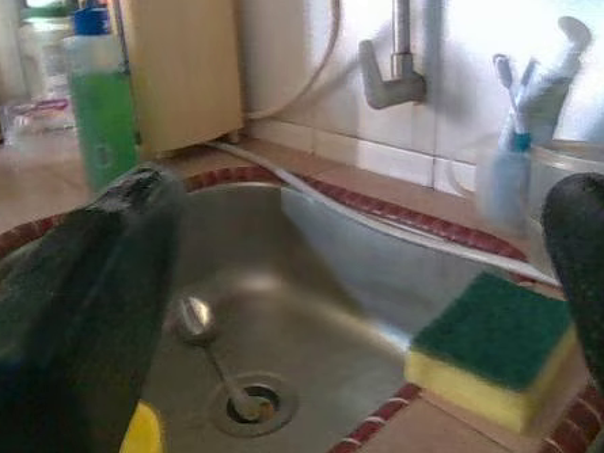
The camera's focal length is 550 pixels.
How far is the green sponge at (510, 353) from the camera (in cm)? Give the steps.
Actual span ≈ 7.6 cm
Edge pixels: (438, 317), (567, 382)
Apparent span = √((567 − 438)² + (382 − 317)²) = 144 px
Distance from the camera = focal length × actual span ÷ apparent span = 550 × 7.6 ÷ 144 = 29.0 cm
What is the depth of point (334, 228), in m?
0.577
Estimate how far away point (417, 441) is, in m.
0.265
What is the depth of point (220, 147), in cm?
73.1
